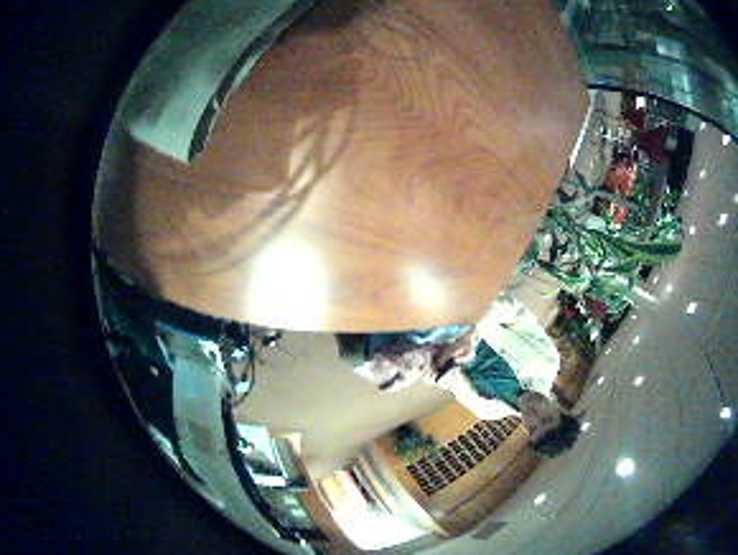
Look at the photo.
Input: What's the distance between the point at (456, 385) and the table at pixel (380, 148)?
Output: Approximately 0.934 meters
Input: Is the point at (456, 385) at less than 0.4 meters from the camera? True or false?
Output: False
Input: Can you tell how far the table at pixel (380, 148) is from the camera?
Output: Approximately 0.133 meters
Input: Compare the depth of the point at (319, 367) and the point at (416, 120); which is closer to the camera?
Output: The point at (416, 120)
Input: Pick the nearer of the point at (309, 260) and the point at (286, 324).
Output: The point at (309, 260)
